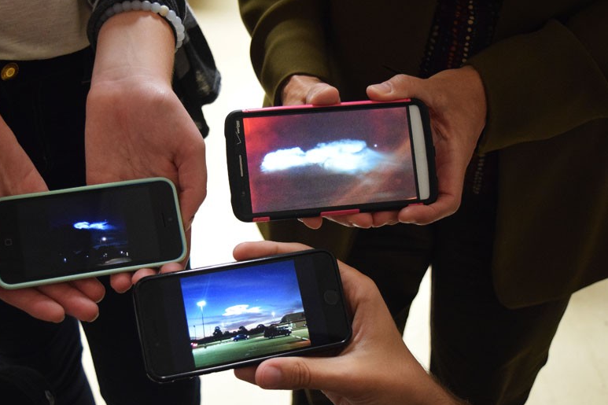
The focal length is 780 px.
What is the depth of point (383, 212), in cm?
55.4
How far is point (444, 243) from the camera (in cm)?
62.0
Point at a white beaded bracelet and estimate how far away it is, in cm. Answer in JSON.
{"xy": [151, 9], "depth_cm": 53.3}
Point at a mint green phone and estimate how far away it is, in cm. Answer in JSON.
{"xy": [86, 231], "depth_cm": 55.3}
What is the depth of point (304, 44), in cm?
56.0
